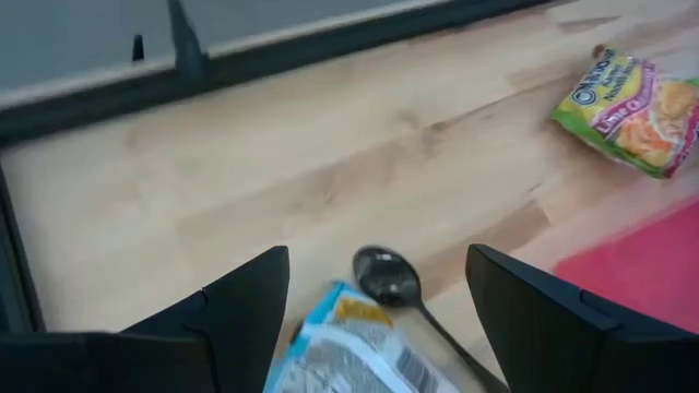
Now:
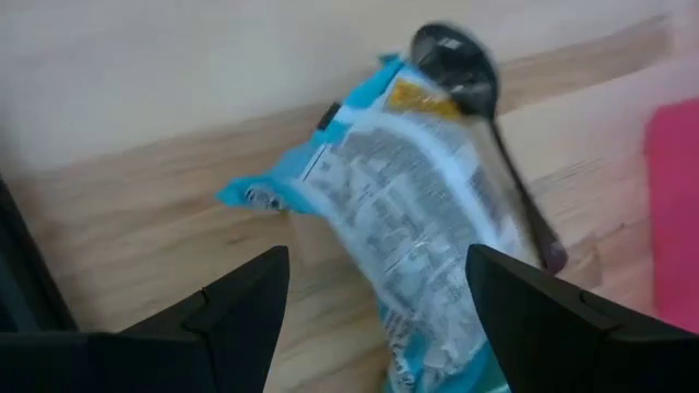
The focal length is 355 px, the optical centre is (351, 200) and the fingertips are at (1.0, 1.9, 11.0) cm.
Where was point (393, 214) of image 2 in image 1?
out of view
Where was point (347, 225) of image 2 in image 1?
out of view
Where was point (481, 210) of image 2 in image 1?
[408, 387]
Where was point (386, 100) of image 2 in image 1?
[333, 314]
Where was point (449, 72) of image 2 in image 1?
[384, 276]
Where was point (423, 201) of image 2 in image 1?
[356, 391]
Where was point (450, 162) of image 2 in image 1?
[375, 355]
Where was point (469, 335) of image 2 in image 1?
out of view
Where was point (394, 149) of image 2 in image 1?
[334, 354]
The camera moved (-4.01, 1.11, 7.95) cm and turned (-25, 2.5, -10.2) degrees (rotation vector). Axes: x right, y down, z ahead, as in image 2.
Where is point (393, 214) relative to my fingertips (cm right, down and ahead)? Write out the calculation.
In image 1: out of view, so can't triangulate
Depth ≈ 14.0 cm
Right of the camera = (x - centre x) · depth / focal length = (393 - 351) · 14.0 / 355 = 1.7 cm
Down from the camera = (y - centre y) · depth / focal length = (214 - 200) · 14.0 / 355 = 0.6 cm
From the fingertips = (right, down, depth) - fingertips = (1.7, 0.6, 14.0) - (1.0, 1.9, 11.0) = (0.7, -1.3, 3.0) cm
Is that point where the fingertips would close? no
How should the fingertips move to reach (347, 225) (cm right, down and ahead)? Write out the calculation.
In image 1: out of view, so can't triangulate
Depth ≈ 14.1 cm
Right of the camera = (x - centre x) · depth / focal length = (347 - 351) · 14.1 / 355 = -0.2 cm
Down from the camera = (y - centre y) · depth / focal length = (225 - 200) · 14.1 / 355 = 1.0 cm
From the fingertips = (right, down, depth) - fingertips = (-0.2, 1.0, 14.1) - (1.0, 1.9, 11.0) = (-1.2, -0.9, 3.1) cm
Is that point where the fingertips would close? no
